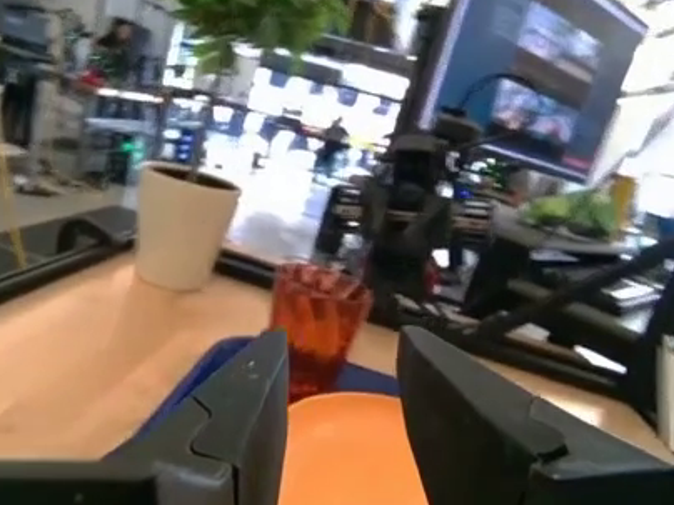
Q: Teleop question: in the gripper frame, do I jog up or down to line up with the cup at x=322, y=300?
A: down
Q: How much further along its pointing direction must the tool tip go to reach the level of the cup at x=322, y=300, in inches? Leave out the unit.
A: 13.0
